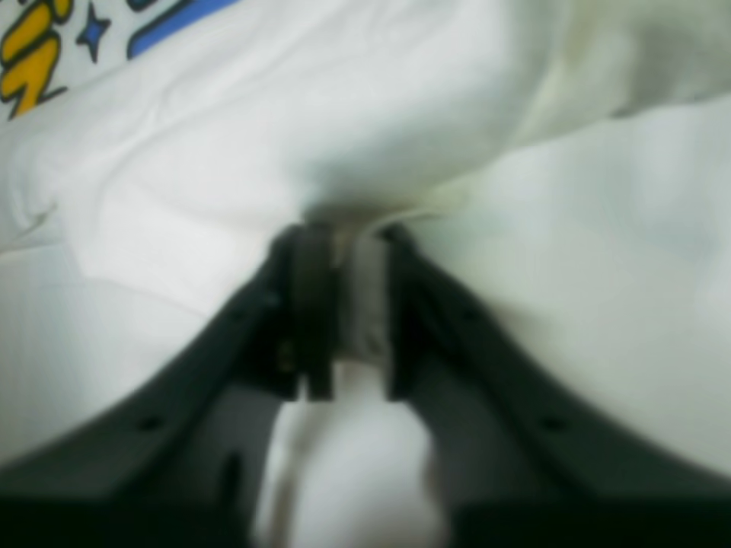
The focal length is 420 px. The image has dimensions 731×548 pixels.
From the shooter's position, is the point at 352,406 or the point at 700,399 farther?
the point at 352,406

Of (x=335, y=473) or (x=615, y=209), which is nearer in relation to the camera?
(x=615, y=209)

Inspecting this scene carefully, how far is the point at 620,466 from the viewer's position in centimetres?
5.2

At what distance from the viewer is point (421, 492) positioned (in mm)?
123

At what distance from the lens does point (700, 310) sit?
3.60 inches

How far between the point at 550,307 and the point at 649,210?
0.031 meters

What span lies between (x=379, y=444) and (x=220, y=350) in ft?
0.242

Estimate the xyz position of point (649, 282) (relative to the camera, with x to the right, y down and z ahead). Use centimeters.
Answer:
(6.4, 0.2, 9.6)

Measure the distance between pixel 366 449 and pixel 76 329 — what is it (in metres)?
0.162

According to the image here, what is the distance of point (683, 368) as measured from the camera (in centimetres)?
9.3

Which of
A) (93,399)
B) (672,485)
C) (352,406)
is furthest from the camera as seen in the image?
(93,399)

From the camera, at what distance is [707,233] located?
91 millimetres

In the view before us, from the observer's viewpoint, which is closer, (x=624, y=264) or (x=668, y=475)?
(x=668, y=475)

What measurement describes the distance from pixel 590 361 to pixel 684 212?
0.128ft

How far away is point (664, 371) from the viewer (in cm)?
9.5

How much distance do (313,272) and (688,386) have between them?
3.40 inches

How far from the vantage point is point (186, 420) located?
2.29 inches

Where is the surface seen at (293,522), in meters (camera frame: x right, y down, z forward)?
(-0.026, 0.088, 0.147)

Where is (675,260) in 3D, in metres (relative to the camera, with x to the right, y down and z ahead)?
(0.068, -0.003, 0.094)

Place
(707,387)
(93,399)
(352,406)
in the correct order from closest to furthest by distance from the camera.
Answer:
(707,387), (352,406), (93,399)

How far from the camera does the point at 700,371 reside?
0.092 metres

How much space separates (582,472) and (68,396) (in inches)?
9.69

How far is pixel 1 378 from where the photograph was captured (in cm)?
25.3
